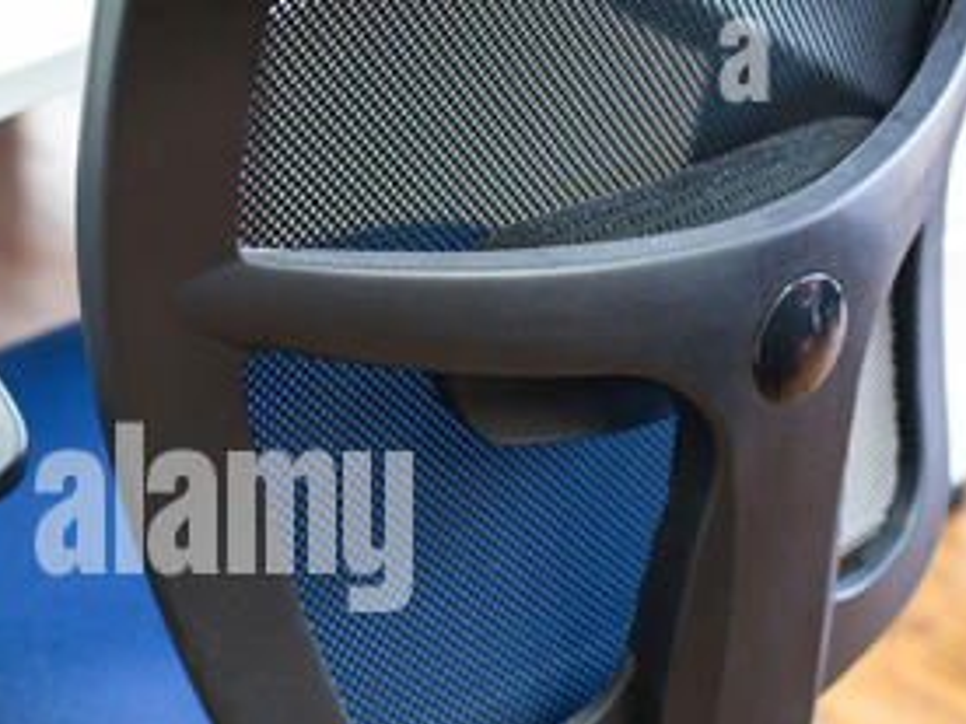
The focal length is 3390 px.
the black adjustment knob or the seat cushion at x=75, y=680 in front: the black adjustment knob
